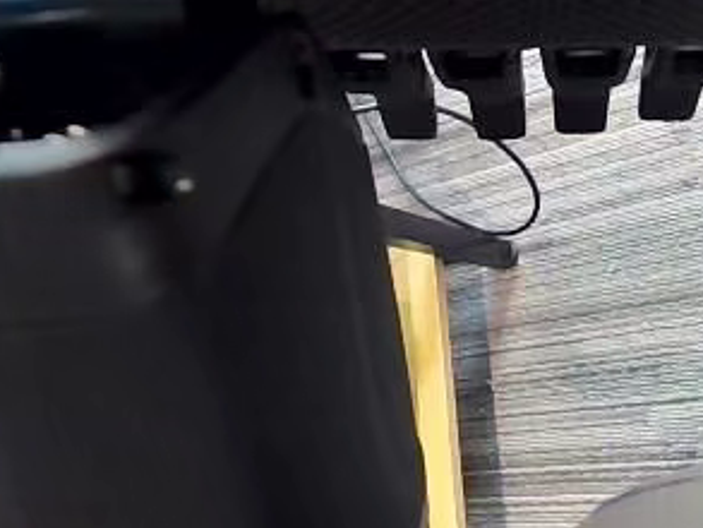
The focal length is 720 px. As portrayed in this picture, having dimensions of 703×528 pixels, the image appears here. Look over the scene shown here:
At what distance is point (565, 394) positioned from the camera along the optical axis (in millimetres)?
633

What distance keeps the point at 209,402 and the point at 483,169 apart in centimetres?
68.7

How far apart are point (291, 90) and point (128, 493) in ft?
0.101

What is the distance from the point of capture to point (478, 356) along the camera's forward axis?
699mm

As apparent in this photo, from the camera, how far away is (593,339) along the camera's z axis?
62.0cm

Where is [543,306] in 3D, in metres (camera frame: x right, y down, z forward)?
(0.178, 0.040, 0.657)

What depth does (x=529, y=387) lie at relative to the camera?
25.97 inches

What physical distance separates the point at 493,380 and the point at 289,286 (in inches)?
25.80

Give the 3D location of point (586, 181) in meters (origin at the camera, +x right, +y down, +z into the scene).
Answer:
(0.216, -0.076, 0.638)

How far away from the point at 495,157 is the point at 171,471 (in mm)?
683

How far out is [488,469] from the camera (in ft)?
2.230

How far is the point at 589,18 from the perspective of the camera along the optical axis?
60 millimetres

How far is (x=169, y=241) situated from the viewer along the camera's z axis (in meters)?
0.047

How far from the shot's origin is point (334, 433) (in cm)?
5.8

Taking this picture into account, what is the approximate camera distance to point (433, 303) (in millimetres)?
623

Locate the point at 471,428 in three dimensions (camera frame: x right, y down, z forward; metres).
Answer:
(0.116, 0.160, 0.697)

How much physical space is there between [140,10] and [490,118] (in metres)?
0.071
